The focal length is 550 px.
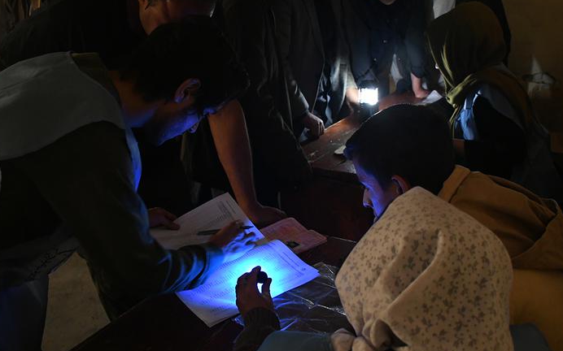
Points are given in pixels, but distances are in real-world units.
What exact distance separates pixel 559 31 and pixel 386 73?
1.02m

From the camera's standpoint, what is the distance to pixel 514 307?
3.17ft

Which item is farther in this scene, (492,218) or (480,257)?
(492,218)

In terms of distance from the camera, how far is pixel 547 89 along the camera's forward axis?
3266mm

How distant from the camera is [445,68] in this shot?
2051 mm

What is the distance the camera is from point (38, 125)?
3.29ft

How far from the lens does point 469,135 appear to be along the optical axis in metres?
1.99

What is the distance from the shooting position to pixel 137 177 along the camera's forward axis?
117cm

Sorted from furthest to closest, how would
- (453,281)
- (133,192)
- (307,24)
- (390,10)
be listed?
(390,10) > (307,24) > (133,192) > (453,281)

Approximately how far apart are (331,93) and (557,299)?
2047 millimetres

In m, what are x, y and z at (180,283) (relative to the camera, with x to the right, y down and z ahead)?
(-0.21, 0.23, 1.19)

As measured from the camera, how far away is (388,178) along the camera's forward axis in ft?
3.93

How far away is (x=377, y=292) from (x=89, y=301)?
2.40m

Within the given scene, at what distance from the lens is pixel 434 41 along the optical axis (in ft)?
6.75

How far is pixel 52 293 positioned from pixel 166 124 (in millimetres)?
1958

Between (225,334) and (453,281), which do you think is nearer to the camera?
(453,281)

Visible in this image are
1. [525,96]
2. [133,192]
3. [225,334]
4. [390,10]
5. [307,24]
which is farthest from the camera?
[390,10]

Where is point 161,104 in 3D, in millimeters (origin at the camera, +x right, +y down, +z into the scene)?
(-256, -152, 1196)

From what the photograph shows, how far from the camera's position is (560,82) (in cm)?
323

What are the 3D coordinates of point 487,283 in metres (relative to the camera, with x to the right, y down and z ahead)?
(0.26, 0.13, 0.68)

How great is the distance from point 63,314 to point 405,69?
2.27 metres

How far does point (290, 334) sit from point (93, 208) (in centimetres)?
41

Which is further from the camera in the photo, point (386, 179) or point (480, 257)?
point (386, 179)
